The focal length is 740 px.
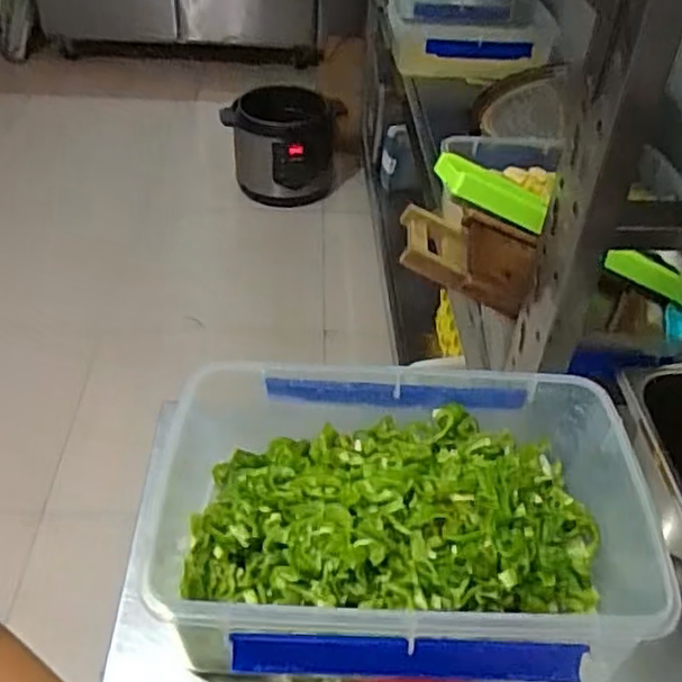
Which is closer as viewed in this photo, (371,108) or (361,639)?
(361,639)

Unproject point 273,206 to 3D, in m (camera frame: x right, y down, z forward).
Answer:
(-0.193, -0.388, 2.115)

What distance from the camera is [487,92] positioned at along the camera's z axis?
141.4 cm

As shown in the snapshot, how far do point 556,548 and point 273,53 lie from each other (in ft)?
7.68

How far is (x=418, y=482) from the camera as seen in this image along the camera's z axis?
0.60 m

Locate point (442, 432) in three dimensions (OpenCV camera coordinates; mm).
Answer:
(89, 80, 647)

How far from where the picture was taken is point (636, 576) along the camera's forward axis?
609mm

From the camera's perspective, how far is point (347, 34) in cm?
236.2

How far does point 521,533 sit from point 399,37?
109.5cm

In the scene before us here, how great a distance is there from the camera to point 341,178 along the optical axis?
210.5 centimetres

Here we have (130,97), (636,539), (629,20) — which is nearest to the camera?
(629,20)

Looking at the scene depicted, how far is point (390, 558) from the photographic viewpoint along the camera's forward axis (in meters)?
0.56

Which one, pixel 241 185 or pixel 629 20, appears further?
pixel 241 185

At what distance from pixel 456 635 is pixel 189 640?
187mm

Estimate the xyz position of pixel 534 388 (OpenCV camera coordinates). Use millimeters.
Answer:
(169, 41, 643)

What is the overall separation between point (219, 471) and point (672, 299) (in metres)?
0.55

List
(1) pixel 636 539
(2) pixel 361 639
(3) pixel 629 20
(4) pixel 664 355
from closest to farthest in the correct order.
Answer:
1. (2) pixel 361 639
2. (3) pixel 629 20
3. (1) pixel 636 539
4. (4) pixel 664 355

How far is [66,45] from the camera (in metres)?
2.53

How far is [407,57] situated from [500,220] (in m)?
0.77

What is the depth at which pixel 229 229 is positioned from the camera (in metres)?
2.19

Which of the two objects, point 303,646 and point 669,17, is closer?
point 303,646

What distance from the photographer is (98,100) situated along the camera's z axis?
2437 mm

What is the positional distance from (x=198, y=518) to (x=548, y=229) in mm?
422
